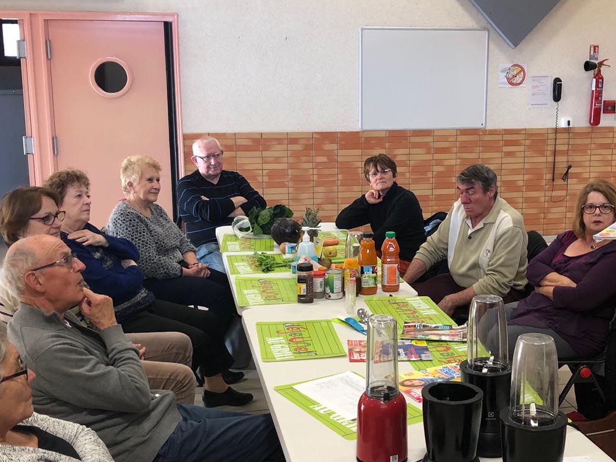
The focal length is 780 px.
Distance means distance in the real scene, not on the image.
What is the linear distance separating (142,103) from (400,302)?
4.85 metres

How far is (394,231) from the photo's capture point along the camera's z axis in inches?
194

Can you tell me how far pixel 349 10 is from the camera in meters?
7.41

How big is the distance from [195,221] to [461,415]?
3.89 metres

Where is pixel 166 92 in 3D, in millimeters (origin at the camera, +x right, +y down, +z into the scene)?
(-1313, -1294, 7450)

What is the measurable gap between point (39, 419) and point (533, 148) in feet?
22.1

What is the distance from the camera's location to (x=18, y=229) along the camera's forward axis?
317 centimetres

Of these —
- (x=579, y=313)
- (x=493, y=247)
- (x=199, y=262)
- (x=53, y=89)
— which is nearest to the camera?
(x=579, y=313)

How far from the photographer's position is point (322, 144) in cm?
759

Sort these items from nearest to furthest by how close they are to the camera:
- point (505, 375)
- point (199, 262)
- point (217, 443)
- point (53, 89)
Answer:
point (505, 375) → point (217, 443) → point (199, 262) → point (53, 89)

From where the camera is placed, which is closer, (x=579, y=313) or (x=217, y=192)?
(x=579, y=313)

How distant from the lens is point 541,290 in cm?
339

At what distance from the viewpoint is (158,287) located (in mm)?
4414

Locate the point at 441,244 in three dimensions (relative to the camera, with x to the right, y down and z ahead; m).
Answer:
(0.76, 0.08, 4.37)

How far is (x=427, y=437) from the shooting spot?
1739mm

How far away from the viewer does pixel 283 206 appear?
15.6 ft

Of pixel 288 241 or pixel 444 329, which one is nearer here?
pixel 444 329

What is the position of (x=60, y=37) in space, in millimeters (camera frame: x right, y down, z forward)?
(-2191, -1720, 7176)

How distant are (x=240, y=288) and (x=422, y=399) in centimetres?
192

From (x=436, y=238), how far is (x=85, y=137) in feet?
13.8

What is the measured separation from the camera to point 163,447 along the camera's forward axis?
8.04 ft

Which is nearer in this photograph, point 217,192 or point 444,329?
point 444,329

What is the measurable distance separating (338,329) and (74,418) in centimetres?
99
